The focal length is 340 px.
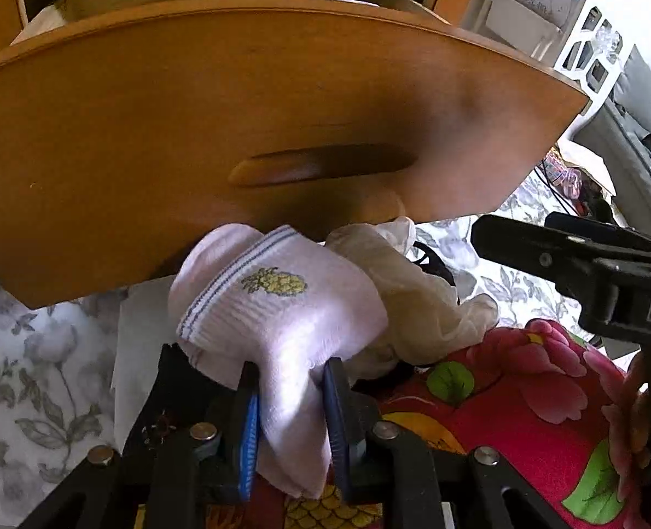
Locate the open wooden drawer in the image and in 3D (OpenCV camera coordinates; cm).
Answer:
(192,125), at (-4.6, -5.0, 10.4)

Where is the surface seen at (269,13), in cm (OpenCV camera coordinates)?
(-1.4, -7.6, 8.0)

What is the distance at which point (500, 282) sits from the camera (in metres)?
0.411

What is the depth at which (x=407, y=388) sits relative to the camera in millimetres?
157

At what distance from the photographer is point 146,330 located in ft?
0.755

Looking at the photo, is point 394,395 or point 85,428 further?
point 85,428

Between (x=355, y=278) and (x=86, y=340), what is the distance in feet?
0.872

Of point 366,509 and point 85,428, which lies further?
point 85,428

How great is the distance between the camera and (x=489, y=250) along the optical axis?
0.409ft

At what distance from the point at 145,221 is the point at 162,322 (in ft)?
0.414

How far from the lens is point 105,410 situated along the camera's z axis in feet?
0.750

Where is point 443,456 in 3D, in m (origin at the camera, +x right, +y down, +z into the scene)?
(0.031, 0.048, 0.071)

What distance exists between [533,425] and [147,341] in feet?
0.838

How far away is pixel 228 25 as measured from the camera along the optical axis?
0.078 metres

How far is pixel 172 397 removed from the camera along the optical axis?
181 millimetres

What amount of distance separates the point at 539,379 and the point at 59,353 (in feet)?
1.220

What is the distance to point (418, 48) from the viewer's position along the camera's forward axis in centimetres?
10.9

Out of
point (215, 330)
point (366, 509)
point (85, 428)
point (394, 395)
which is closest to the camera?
point (366, 509)

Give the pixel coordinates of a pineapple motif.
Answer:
(279,282)
